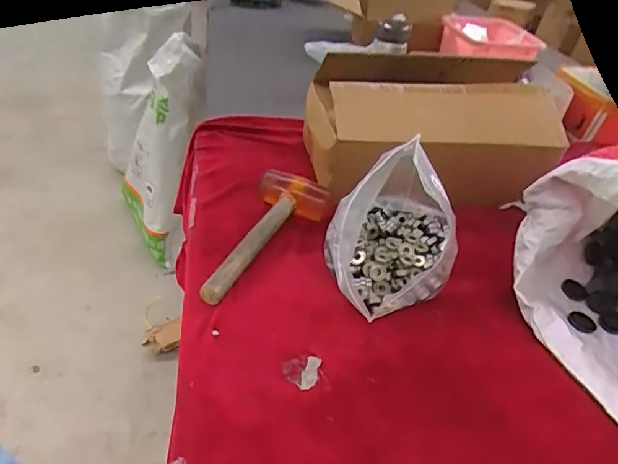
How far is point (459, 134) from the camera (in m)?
0.723
